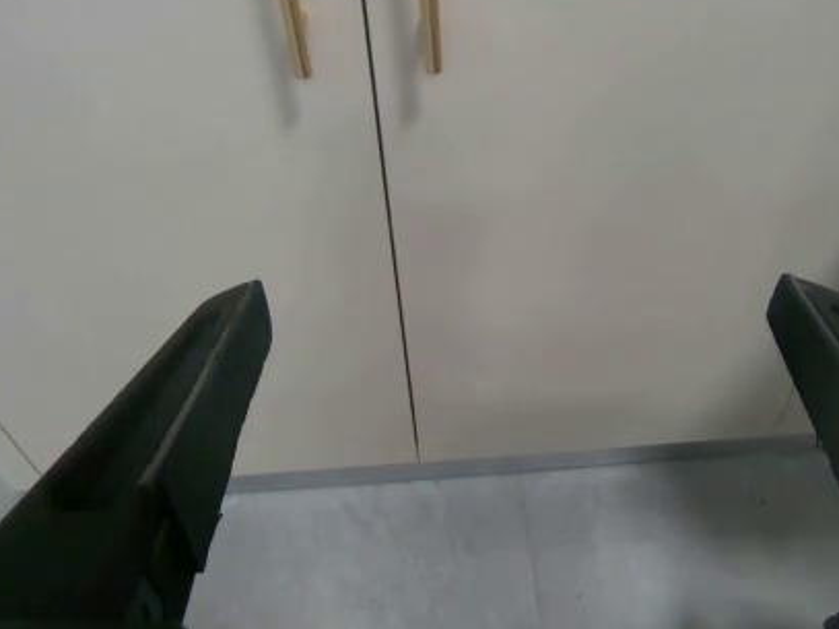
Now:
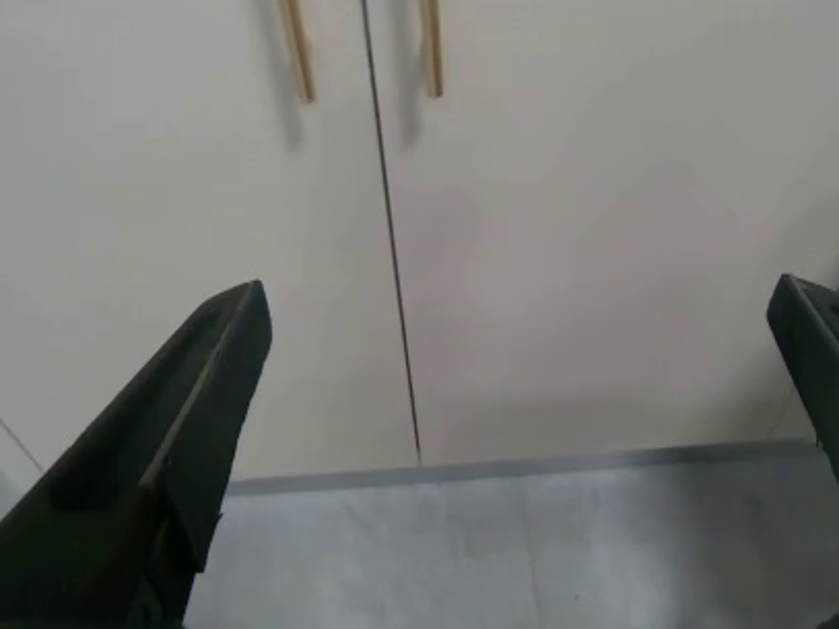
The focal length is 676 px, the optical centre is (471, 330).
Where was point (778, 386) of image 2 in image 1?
[779, 383]
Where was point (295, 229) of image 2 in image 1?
[292, 221]
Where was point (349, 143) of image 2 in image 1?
[346, 133]
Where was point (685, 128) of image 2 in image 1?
[686, 118]
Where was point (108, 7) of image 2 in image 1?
out of view
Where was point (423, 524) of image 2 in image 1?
[423, 522]
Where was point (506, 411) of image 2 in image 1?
[506, 407]
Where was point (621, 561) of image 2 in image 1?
[622, 559]
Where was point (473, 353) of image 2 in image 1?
[472, 348]
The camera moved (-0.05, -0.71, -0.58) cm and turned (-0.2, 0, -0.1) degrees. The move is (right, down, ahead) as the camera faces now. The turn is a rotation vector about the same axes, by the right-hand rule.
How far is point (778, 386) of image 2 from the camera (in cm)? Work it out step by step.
Match in image 1: (779, 383)
Lens distortion: small
Corrected for the turn = (779, 383) rotated by (0.2, 0, 0.1) degrees = (779, 381)
Disparity in y = 381 - 386 = -5 px, too small to triangulate
Depth by eye ~ 71.4 cm
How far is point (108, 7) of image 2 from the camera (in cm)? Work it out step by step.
Match in image 1: out of view, so can't triangulate
Depth by eye ~ 39.4 cm
